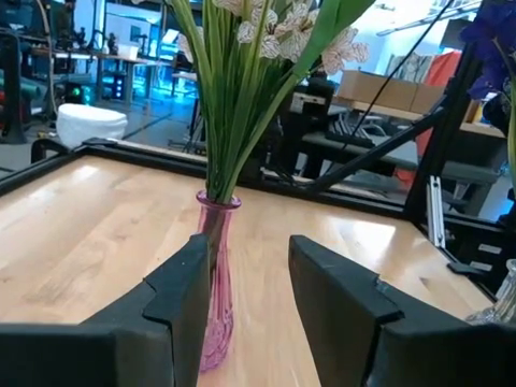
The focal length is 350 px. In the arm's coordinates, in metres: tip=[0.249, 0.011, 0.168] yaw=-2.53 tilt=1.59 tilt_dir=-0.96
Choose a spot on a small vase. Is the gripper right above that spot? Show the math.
Small vase: pixel (216, 213)
Spot straight below the gripper: below the image
Error right in the image: about -0.009 m
Error up in the image: about 0.078 m
Image right, in the arm's axes = (cos(yaw), sin(yaw)) = (cos(-2.53), sin(-2.53)) = (-0.819, -0.574)
Image up, in the arm's axes = (-sin(yaw), cos(yaw)) = (0.574, -0.819)
Move = error right * image right + error up * image up = -0.009 * (-0.819, -0.574) + 0.078 * (0.574, -0.819) = (0.052, -0.059) m
New position = tip + move = (0.249, 0.011) + (0.052, -0.059) = (0.301, -0.048) m
Length of the move = sqrt(0.052^2 + (-0.059)^2) = 0.079 m
Lined up (within 0.02 m)? 0.079 >= 0.02, so no
